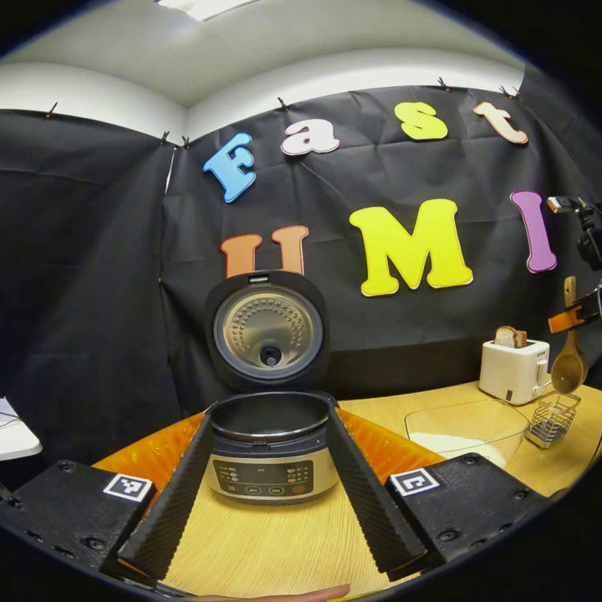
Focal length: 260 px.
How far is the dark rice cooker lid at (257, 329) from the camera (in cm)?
46.4
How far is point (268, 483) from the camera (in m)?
0.246
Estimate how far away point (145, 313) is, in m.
0.931
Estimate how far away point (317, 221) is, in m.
0.822
